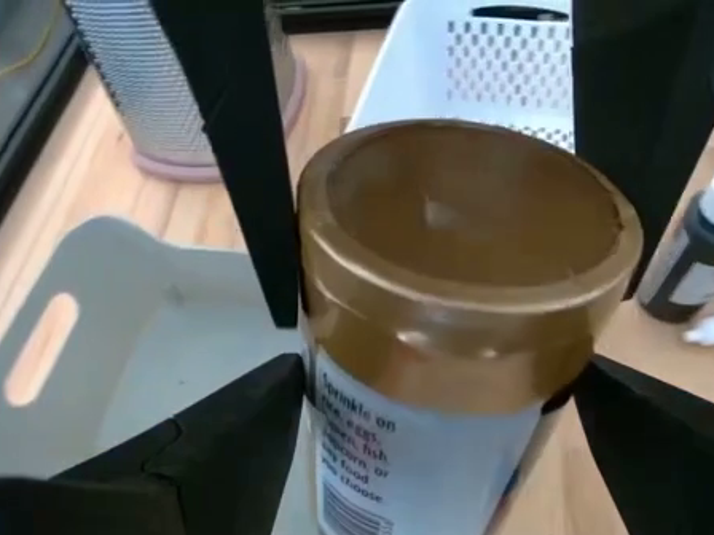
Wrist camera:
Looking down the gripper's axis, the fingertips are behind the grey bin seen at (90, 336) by 0.153 metres.
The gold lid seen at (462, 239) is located 0.032 metres from the end effector's fingertips.
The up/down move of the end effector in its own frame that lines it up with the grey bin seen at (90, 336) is 0.061 metres down.
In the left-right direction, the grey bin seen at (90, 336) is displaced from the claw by 0.174 metres left.
